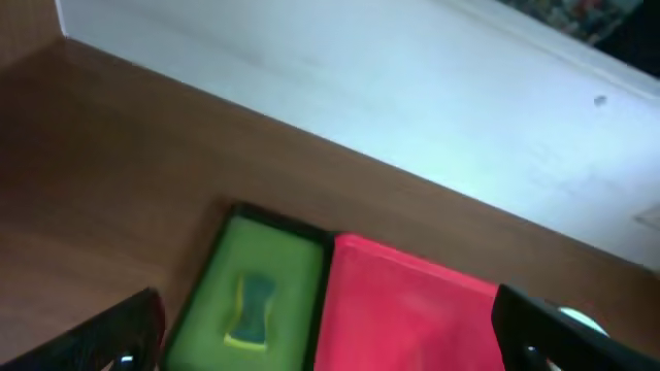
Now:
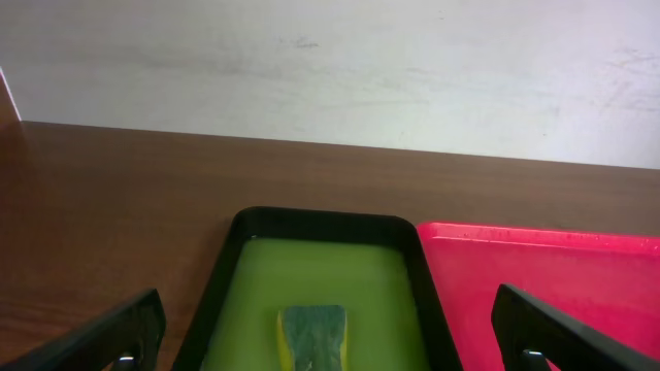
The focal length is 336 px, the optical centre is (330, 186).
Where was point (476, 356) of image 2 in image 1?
[336, 323]
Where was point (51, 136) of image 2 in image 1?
[93, 65]
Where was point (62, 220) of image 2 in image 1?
[112, 166]
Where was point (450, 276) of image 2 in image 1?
[346, 274]
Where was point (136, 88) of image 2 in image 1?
[170, 45]
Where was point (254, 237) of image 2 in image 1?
[239, 216]
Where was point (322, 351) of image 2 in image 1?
[258, 305]
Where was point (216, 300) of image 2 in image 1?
[209, 261]
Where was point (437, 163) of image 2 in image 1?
[385, 177]
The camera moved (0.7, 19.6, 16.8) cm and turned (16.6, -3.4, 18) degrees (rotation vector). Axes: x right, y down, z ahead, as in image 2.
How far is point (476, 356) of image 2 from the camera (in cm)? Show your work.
Same point in image 1: (336, 323)
Lens distortion: small
Without the rotation = (336, 323) rotated by (-16.6, 3.4, -18) degrees = (426, 441)
Parallax in y = 441 - 356 = 85 px
Pixels from centre = 441 - 186 = 255 px
Depth = (focal length * move down - pixels from centre * move ahead) / parallax = (336 * 19.6 - 255 * 16.8) / 85 = (6585.6 - 4284) / 85 = 2301.6 / 85 = 27.1 cm
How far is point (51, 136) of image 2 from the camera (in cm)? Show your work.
Same point in image 1: (93, 65)
Lens distortion: small
Without the rotation = (93, 65) rotated by (-16.6, 3.4, -18) degrees = (118, 238)
Parallax in y = 238 - 136 = 102 px
Pixels from centre = 238 - 186 = 52 px
Depth = (focal length * move down - pixels from centre * move ahead) / parallax = (336 * 19.6 - 52 * 16.8) / 102 = (6585.6 - 873.6) / 102 = 5712 / 102 = 56.0 cm
